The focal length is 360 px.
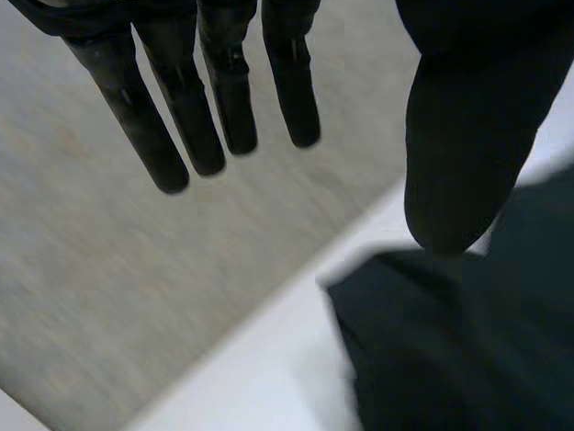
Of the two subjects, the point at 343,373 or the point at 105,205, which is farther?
the point at 105,205

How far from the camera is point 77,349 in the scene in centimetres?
56.6

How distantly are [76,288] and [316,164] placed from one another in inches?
17.31

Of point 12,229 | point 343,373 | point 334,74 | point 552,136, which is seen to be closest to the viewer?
point 343,373

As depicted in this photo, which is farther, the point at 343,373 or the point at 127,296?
the point at 127,296

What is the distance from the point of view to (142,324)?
58.6 centimetres

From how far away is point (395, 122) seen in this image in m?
0.670

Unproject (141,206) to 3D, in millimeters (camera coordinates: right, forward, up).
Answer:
(-232, 575, 15)

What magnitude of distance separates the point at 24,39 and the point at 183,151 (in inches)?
10.59

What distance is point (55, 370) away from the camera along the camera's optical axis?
56.0cm

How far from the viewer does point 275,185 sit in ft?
2.050

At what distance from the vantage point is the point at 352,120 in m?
0.649

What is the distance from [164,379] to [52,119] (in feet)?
1.474

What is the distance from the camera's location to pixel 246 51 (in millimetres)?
599

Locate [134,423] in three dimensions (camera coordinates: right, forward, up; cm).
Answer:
(-25.5, 59.2, -34.7)

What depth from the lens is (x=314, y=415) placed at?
320 mm

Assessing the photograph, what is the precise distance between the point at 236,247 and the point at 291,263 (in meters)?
0.102

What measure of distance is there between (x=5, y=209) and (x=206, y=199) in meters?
0.292

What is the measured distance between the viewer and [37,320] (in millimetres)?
549

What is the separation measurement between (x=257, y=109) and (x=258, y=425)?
0.463 metres

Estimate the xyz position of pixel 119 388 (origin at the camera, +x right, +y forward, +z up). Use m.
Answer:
(-0.275, 0.584, -0.284)

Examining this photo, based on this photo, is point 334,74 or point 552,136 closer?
point 552,136

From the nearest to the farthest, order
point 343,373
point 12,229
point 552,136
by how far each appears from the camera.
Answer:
point 343,373 → point 552,136 → point 12,229
